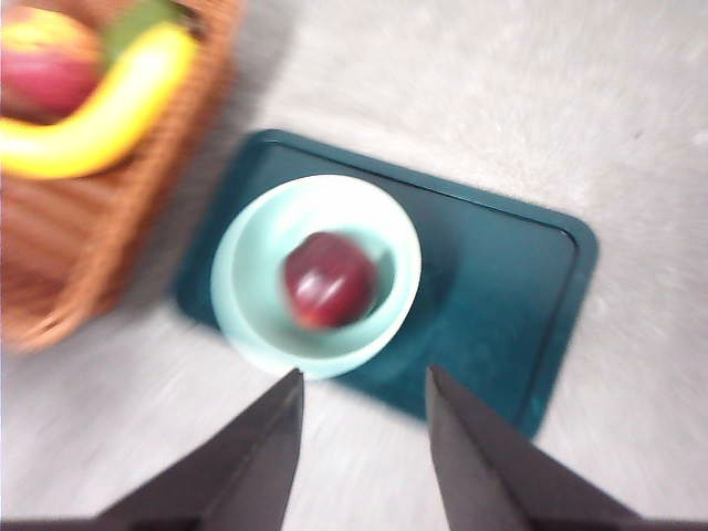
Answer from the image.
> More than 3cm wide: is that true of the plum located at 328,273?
yes
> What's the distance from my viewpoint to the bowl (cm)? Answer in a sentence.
The camera depth at the bowl is 31.9cm.
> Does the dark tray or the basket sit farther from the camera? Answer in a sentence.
Given the dark tray and the basket, the farther one from the lens is the basket.
